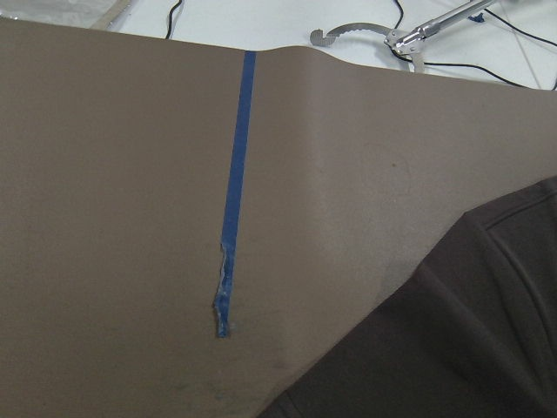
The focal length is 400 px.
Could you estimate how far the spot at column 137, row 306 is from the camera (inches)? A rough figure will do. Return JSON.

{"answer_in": 9}

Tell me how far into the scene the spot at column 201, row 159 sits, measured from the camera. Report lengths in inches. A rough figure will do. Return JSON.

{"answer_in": 12}

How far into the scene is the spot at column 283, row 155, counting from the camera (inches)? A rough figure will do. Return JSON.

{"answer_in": 12}

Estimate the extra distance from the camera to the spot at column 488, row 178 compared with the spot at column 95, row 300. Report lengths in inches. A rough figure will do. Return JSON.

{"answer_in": 4}

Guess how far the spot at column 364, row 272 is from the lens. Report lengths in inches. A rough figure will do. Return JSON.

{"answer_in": 10}

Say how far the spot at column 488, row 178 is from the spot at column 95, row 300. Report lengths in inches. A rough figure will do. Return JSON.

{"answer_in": 12}

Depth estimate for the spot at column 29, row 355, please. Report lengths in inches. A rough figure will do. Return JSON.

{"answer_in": 8}

